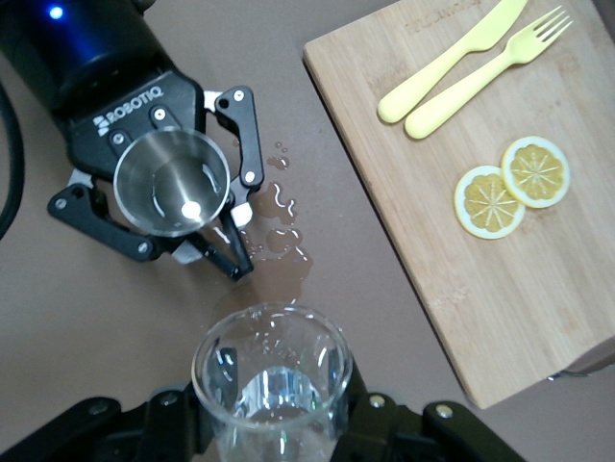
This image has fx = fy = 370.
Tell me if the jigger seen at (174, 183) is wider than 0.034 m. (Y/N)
Y

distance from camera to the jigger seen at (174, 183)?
0.177 m

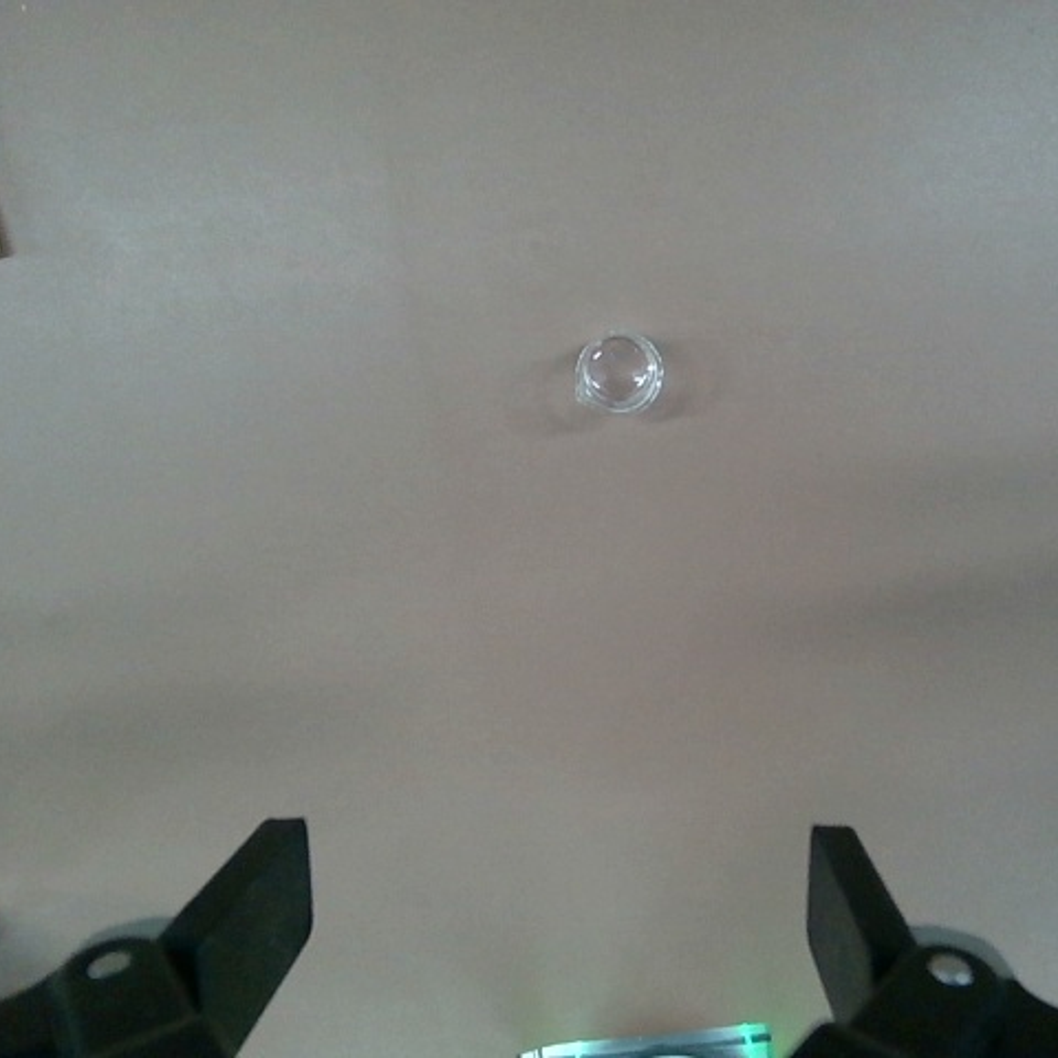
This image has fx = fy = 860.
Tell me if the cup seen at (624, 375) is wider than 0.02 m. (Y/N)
Y

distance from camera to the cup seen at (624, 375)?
0.535 m

